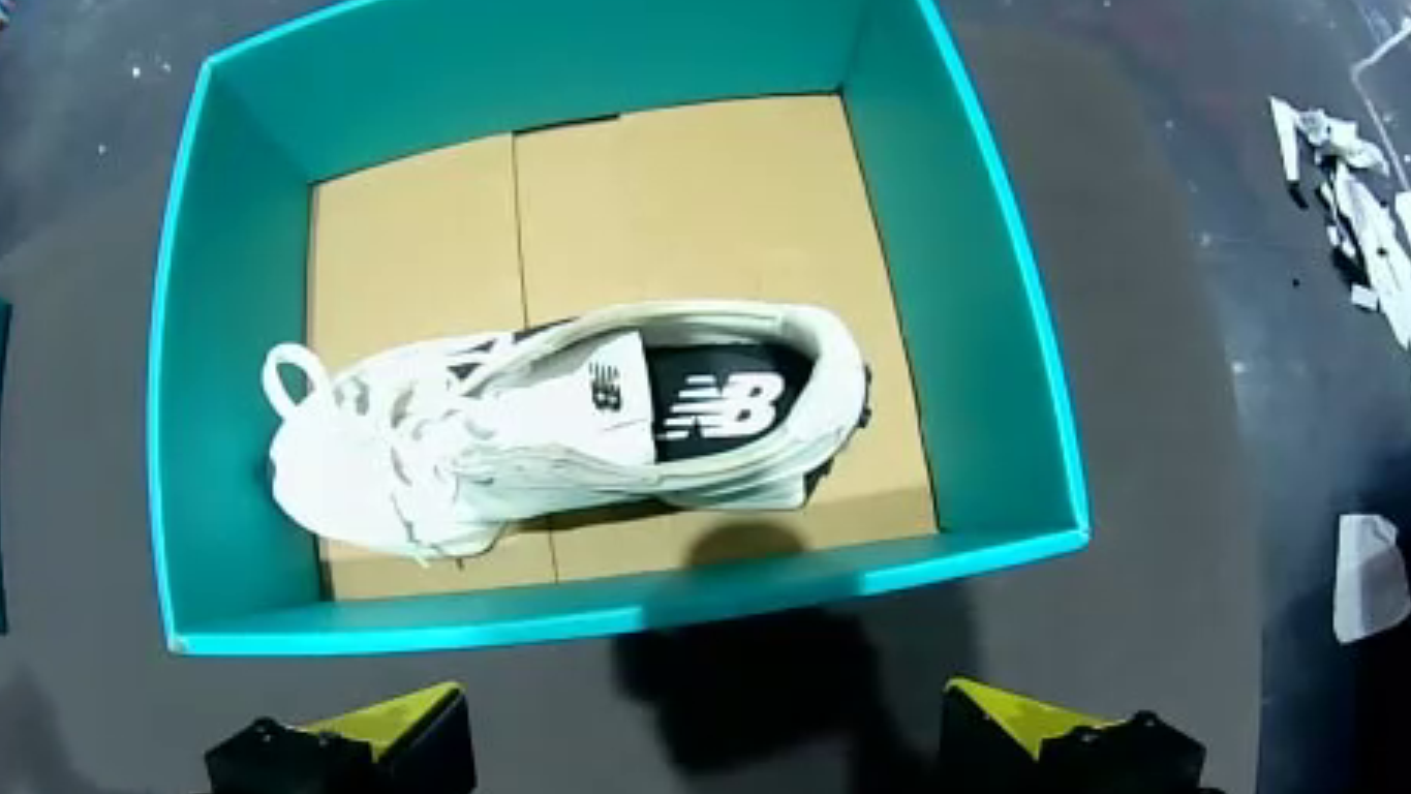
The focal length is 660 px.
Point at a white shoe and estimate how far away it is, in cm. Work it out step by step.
Position in the image: (569, 417)
Edges: (558, 324), (580, 512)
Size in pixels = sqrt((580 - 558)**2 + (512 - 324)**2) = 189 px
Actual size ~ 7.5 cm
Depth = focal length * actual size / size in pixels = 660 * 7.5 / 189 = 26.2 cm
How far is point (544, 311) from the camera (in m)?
0.353
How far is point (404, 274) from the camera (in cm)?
35.1
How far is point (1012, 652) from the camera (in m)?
0.347
